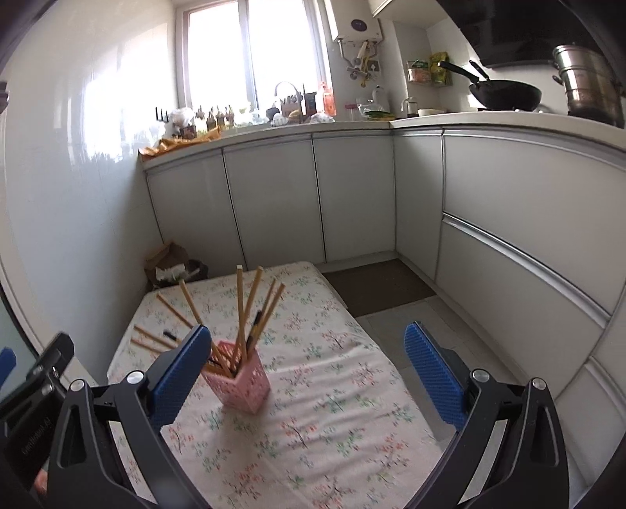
From where the picture was taken, point (441,144) is about 28 inches away.
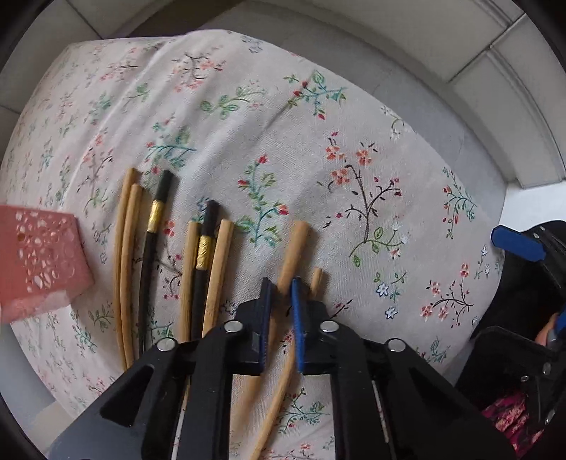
From where the picture was taken, point (149,305) is about 4 inches away.
